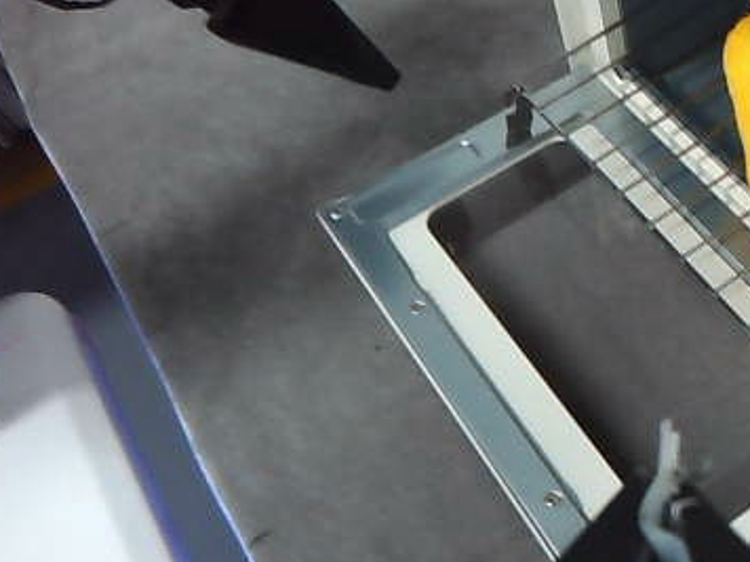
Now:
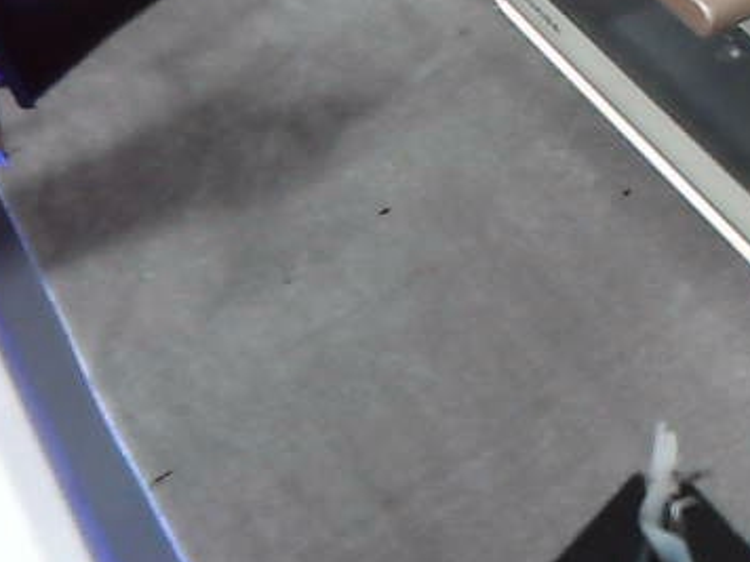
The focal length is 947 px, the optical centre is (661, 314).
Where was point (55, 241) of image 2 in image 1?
[159, 310]
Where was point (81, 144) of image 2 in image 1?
[186, 219]
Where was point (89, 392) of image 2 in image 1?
[192, 454]
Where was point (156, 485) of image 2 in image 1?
[255, 544]
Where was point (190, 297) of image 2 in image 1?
[287, 364]
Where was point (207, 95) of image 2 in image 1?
[302, 173]
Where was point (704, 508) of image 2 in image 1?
on the gripper
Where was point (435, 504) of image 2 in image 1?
out of view
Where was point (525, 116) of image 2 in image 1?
[599, 189]
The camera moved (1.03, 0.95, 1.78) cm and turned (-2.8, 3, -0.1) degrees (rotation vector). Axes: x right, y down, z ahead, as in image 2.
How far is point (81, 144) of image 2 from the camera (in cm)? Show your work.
Same point in image 1: (186, 219)
Lens distortion: small
Corrected for the turn = (186, 219) rotated by (2.8, -3, 0.1) degrees = (119, 168)
Shift in x = 119 - 81 = 38 px
Pixels from centre = 119 - 661 = -542 px
Depth = (focal length * move right - pixels from centre * move ahead) / shift = (947 * 1.03 - (-542) * 1.78) / 38 = (975.41 - (-964.76)) / 38 = 1940.17 / 38 = 51.1 cm
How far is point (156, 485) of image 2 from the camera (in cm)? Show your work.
Same point in image 1: (255, 544)
Lens distortion: small
Corrected for the turn = (255, 544) rotated by (2.8, -3, 0.1) degrees = (199, 500)
Shift in x = 199 - 156 = 43 px
Pixels from centre = 199 - 661 = -462 px
Depth = (focal length * move right - pixels from centre * move ahead) / shift = (947 * 1.03 - (-462) * 1.78) / 43 = (975.41 - (-822.36)) / 43 = 1797.77 / 43 = 41.8 cm
